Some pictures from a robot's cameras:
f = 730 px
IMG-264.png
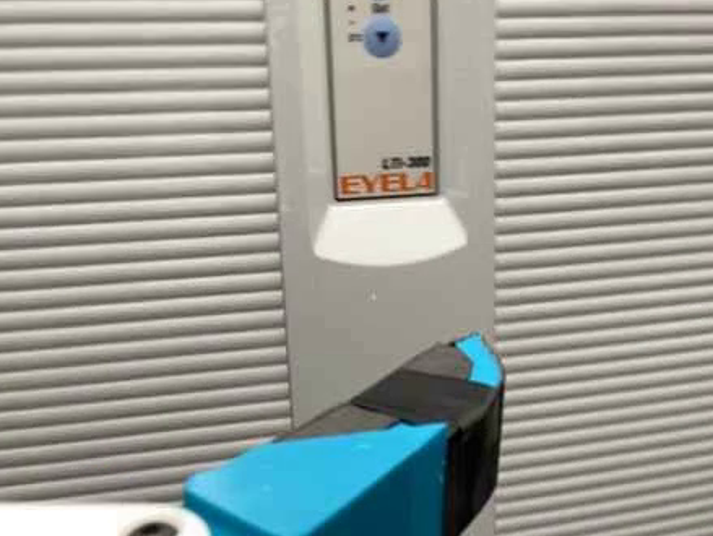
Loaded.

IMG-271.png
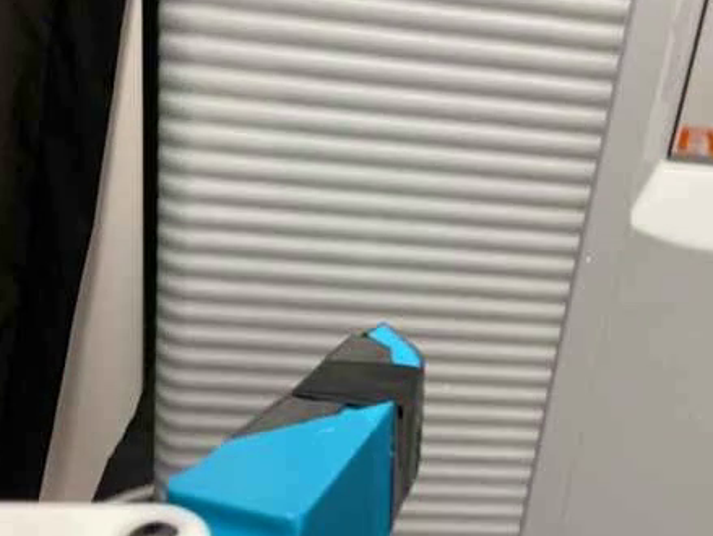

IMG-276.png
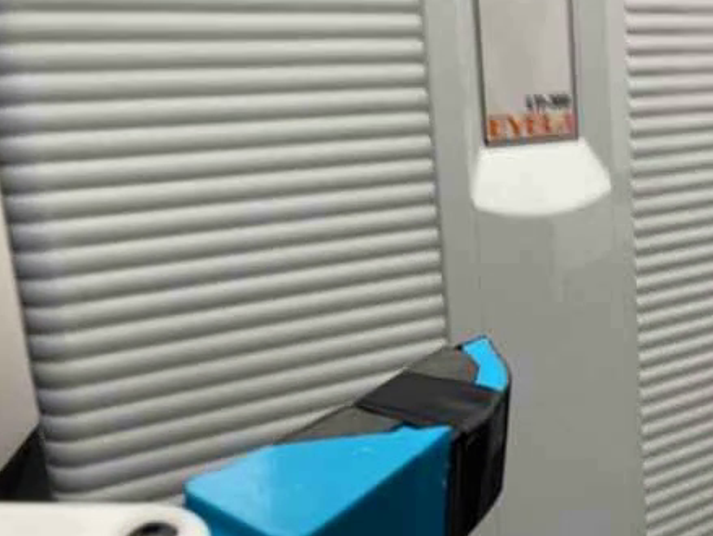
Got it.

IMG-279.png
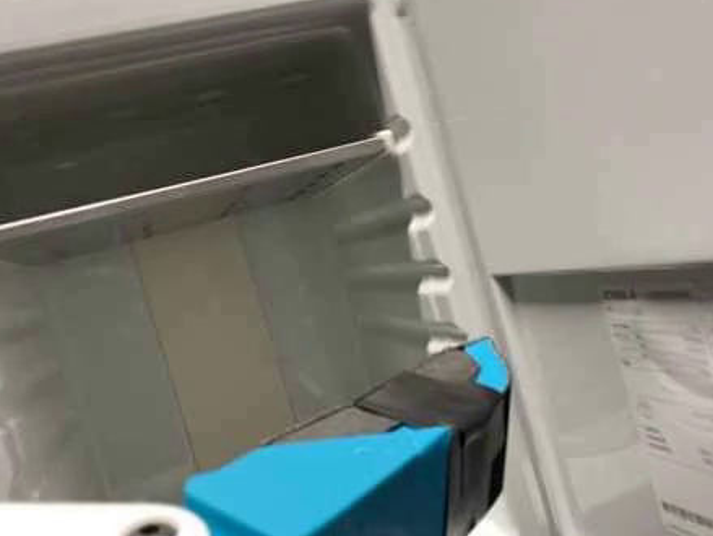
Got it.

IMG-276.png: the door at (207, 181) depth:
203 mm
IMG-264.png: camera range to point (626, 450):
315 mm
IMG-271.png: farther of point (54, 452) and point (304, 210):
Point (54, 452)
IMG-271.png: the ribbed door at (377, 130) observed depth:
197 mm
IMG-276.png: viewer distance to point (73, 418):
196 mm
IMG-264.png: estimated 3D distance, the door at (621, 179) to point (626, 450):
118 mm
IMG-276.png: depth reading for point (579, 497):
266 mm
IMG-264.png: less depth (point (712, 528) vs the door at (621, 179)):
The door at (621, 179)
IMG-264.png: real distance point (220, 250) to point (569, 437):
166 mm
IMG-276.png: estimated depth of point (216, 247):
206 mm
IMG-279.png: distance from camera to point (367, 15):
393 mm
